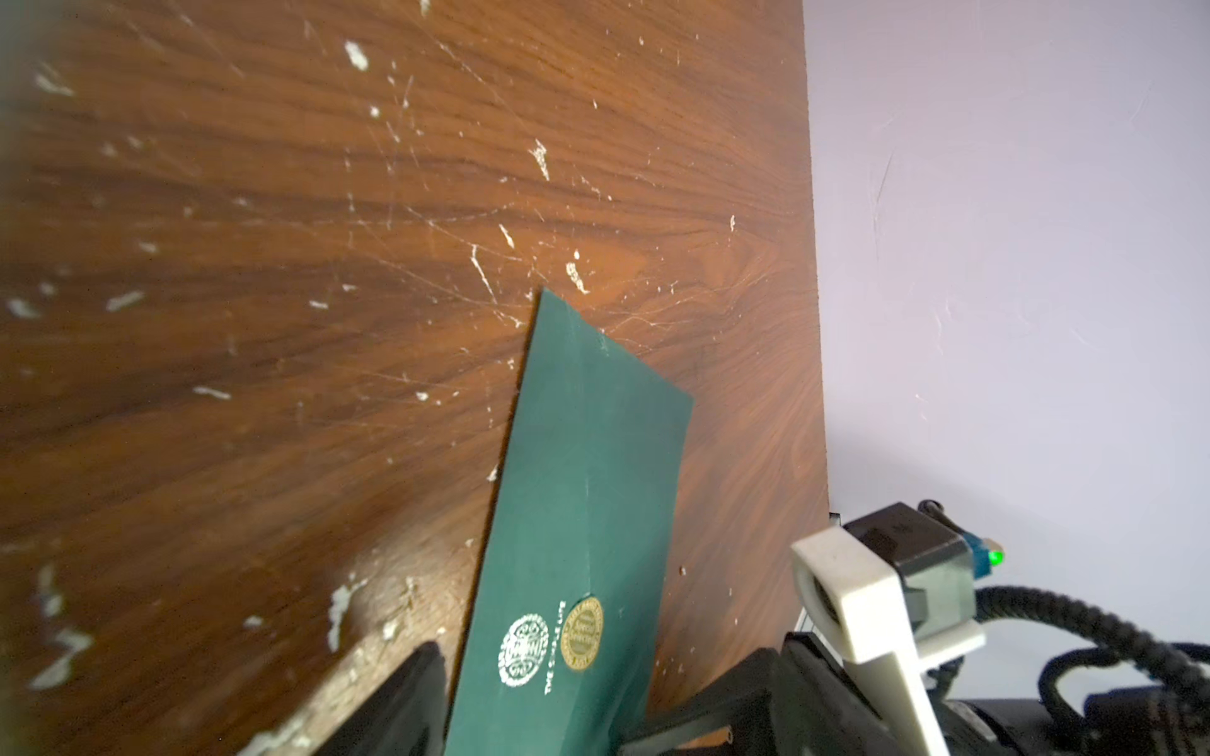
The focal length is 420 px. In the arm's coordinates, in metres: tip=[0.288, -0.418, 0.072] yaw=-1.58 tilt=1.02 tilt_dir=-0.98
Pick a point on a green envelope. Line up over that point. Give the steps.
Green envelope: at (561, 654)
Spot straight below the gripper: (478, 602)
Offset right in the image ≈ 0.036 m
Offset up in the image ≈ -0.028 m
Image right, in the arm's axes = (cos(yaw), sin(yaw)) = (cos(-1.58), sin(-1.58)) = (-0.009, -1.000)
Image up, in the arm's axes = (-sin(yaw), cos(yaw)) = (1.000, -0.009)
Move = offset right × image right + offset up × image up = 0.036 × (-0.009, -1.000) + (-0.028) × (1.000, -0.009) = (-0.028, -0.036) m
New position = tip + move = (0.288, -0.418) + (-0.028, -0.036) = (0.260, -0.454) m
Length of the move = √((-0.028)² + (-0.036)²) = 0.046 m
Already lined up (within 0.02 m)? 0.046 ≥ 0.02, so no
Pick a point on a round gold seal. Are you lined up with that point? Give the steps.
Round gold seal: at (586, 620)
Spot straight below the gripper: (478, 602)
Offset right in the image ≈ 0.049 m
Offset up in the image ≈ -0.022 m
Image right, in the arm's axes = (cos(yaw), sin(yaw)) = (cos(-1.58), sin(-1.58)) = (-0.009, -1.000)
Image up, in the arm's axes = (-sin(yaw), cos(yaw)) = (1.000, -0.009)
Move = offset right × image right + offset up × image up = 0.049 × (-0.009, -1.000) + (-0.022) × (1.000, -0.009) = (-0.022, -0.049) m
New position = tip + move = (0.288, -0.418) + (-0.022, -0.049) = (0.266, -0.467) m
Length of the move = √((-0.022)² + (-0.049)²) = 0.054 m
Lined up (within 0.02 m)? 0.054 ≥ 0.02, so no
